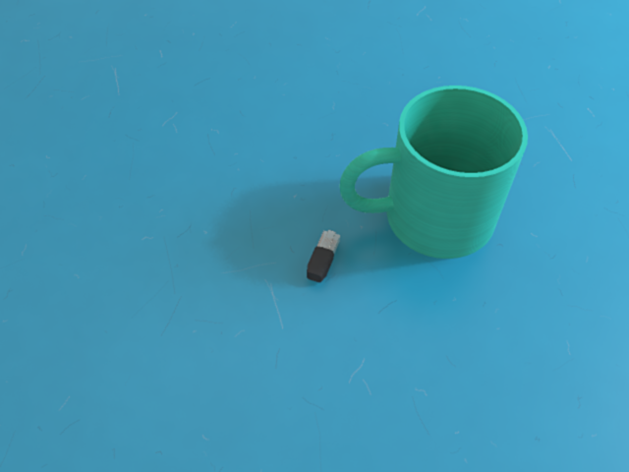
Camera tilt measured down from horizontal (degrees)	55
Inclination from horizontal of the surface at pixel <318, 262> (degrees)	1
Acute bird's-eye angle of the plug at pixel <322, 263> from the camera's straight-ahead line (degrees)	20
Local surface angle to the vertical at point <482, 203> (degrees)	0
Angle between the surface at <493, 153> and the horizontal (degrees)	90
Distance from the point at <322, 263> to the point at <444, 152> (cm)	12.3
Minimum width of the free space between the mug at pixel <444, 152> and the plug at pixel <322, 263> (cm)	2.0
